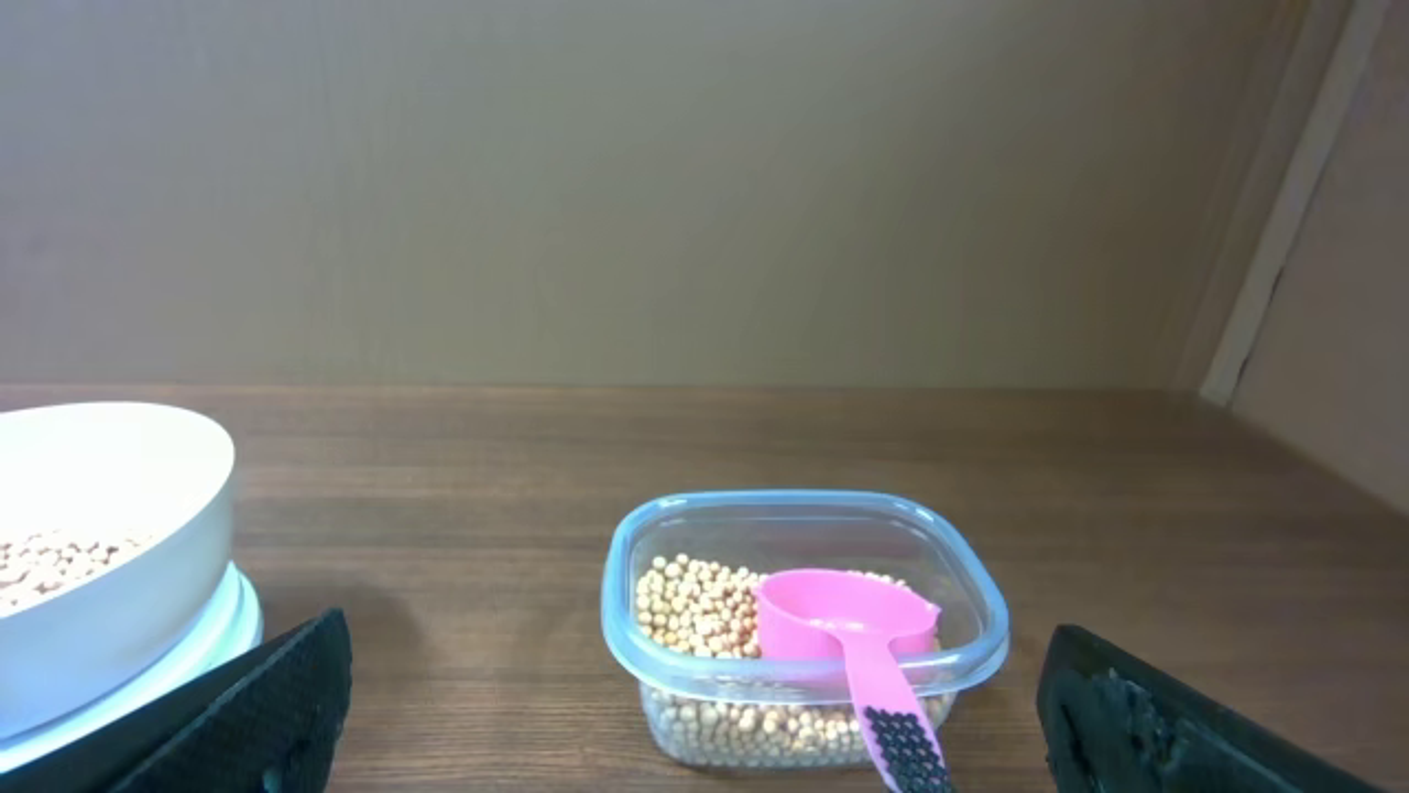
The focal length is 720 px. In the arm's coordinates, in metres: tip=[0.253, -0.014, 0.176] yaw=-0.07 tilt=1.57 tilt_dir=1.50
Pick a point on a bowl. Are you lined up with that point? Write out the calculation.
Bowl: at (115, 465)
Where the gripper would land if it went straight down: below the image
Error right in the image ≈ -0.276 m
Error up in the image ≈ 0.219 m
Image right, in the arm's axes = (cos(yaw), sin(yaw)) = (cos(-0.07), sin(-0.07)) = (0.998, -0.070)
Image up, in the arm's axes = (-sin(yaw), cos(yaw)) = (0.070, 0.998)
Move = error right * image right + error up * image up = -0.276 * (0.998, -0.070) + 0.219 * (0.070, 0.998) = (-0.260, 0.238) m
New position = tip + move = (0.253, -0.014) + (-0.260, 0.238) = (-0.007, 0.224) m
Distance to move = sqrt((-0.260)^2 + 0.238^2) = 0.352 m
Lined up (within 0.02 m)? 0.352 >= 0.02, so no
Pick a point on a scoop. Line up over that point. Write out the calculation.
Scoop: at (848, 606)
Where the gripper would land if it went straight down: below the image
Error right in the image ≈ 0.073 m
Error up in the image ≈ 0.181 m
Image right, in the arm's axes = (cos(yaw), sin(yaw)) = (cos(-0.07), sin(-0.07)) = (0.998, -0.070)
Image up, in the arm's axes = (-sin(yaw), cos(yaw)) = (0.070, 0.998)
Move = error right * image right + error up * image up = 0.073 * (0.998, -0.070) + 0.181 * (0.070, 0.998) = (0.086, 0.176) m
New position = tip + move = (0.253, -0.014) + (0.086, 0.176) = (0.339, 0.162) m
Distance to move = sqrt(0.086^2 + 0.176^2) = 0.196 m
Lined up already (within 0.02 m)? 0.196 >= 0.02, so no
